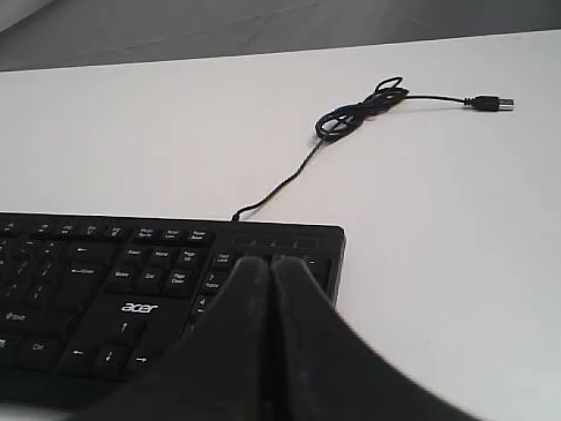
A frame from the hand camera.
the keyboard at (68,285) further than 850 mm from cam no
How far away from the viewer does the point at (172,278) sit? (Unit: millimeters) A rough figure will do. Somewhere near 364 mm.
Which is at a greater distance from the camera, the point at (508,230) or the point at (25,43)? I'd go with the point at (25,43).
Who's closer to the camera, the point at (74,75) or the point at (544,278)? Pretty sure it's the point at (544,278).
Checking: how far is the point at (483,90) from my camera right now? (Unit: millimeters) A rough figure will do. The camera is 537 mm from the point at (483,90).
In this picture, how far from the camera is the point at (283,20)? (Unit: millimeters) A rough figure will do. 1074 mm or so.
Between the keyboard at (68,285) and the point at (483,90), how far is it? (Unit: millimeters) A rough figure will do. About 401 mm, straight-line.
